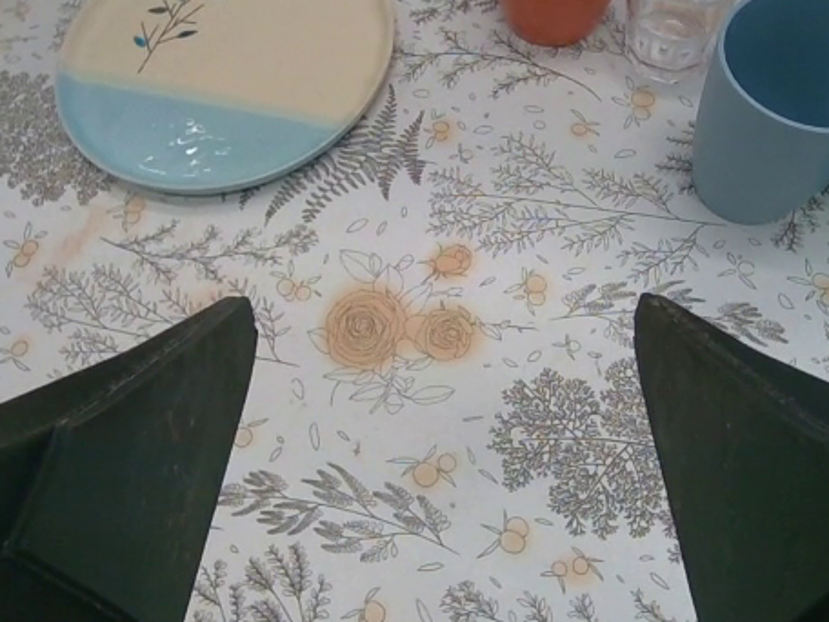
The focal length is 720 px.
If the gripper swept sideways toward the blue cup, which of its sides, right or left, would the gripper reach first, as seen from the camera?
left
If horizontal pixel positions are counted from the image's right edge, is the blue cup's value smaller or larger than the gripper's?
smaller
